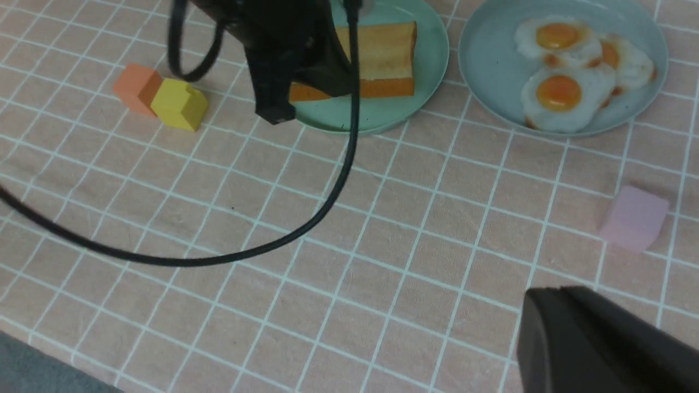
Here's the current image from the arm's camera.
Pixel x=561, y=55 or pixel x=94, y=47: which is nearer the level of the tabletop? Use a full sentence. The one that's lower is pixel x=94, y=47.
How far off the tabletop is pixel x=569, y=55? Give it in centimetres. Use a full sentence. Relative to the tabletop, the height of pixel x=569, y=55 is 2.3 cm.
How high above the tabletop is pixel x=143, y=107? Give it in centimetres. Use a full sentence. Pixel x=143, y=107 is 1.7 cm above the tabletop.
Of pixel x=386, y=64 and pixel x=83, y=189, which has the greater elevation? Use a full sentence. Of pixel x=386, y=64 and pixel x=83, y=189, pixel x=386, y=64 is higher.
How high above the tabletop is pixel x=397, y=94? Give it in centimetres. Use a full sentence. Pixel x=397, y=94 is 2.0 cm above the tabletop.
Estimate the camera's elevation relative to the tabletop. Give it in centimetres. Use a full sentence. The lens's height over the tabletop is 40.2 cm.
